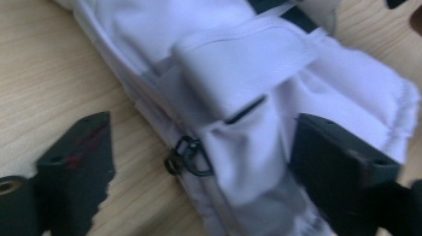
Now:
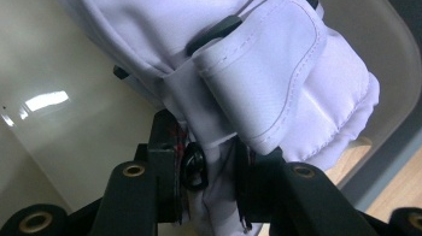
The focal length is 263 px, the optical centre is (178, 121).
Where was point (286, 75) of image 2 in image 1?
moved
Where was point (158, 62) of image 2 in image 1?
moved
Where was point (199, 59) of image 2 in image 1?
moved
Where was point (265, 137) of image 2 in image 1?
moved
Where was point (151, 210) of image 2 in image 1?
on the gripper
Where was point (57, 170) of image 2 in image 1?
out of view
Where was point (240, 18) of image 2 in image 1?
moved
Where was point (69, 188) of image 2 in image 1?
out of view
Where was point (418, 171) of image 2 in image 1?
out of view
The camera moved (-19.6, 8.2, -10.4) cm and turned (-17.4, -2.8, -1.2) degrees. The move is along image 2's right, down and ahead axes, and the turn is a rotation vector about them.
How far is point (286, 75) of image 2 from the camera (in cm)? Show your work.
Same point in image 1: it moved, so can't triangulate
Depth ≈ 7.9 cm
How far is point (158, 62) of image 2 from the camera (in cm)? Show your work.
Same point in image 1: it moved, so can't triangulate
Depth ≈ 8.2 cm
